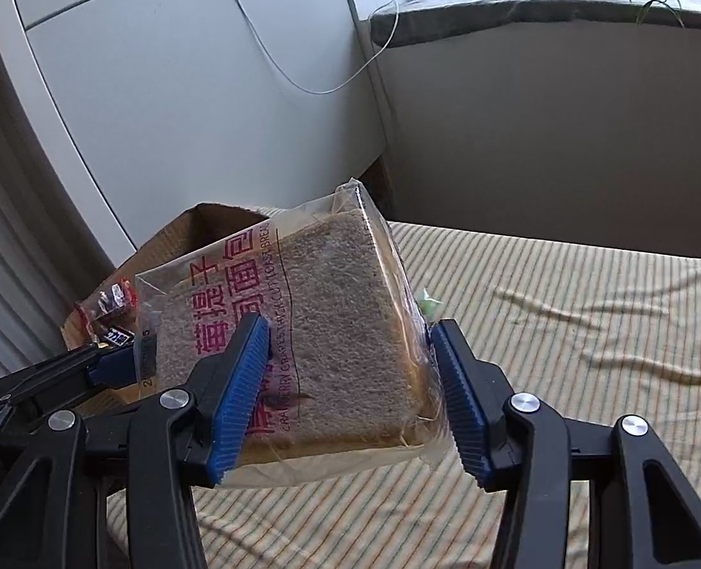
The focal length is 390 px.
A string stretched from the spot at pixel (168,525) to the spot at pixel (662,283) would measure 15.4 in.
Relative to the camera, the spot at pixel (662,283) sits at a depth of 11.0 in.
With the spot at pixel (168,525) set to zero depth, the spot at pixel (473,247) sits at 13.6 in.
Between the spot at pixel (473,247) and the spot at pixel (298,16), the distance is 20.4 in.
Seen from the camera, the spot at pixel (298,16) lies at a depth of 22.5 in.
Relative to the camera, the spot at pixel (538,47) sits at a depth of 21.2 in.
